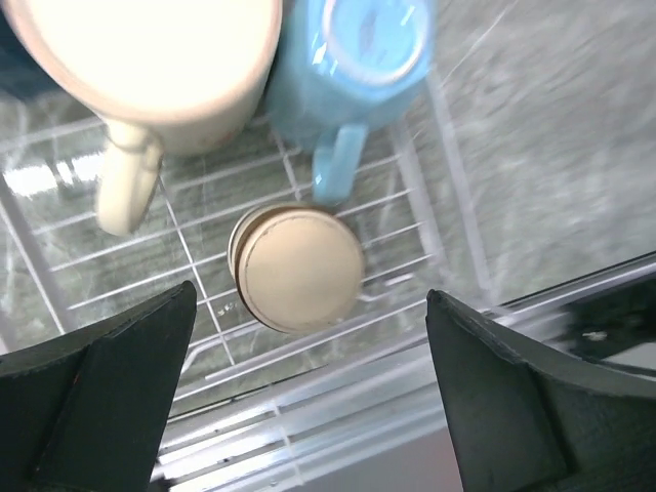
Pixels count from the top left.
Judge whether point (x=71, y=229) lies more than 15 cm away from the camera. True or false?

True

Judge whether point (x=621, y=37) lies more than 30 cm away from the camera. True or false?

True

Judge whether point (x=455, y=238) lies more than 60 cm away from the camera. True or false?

False

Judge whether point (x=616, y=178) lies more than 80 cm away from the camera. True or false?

False

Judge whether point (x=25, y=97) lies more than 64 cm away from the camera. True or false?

False

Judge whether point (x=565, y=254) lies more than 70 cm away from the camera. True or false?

False

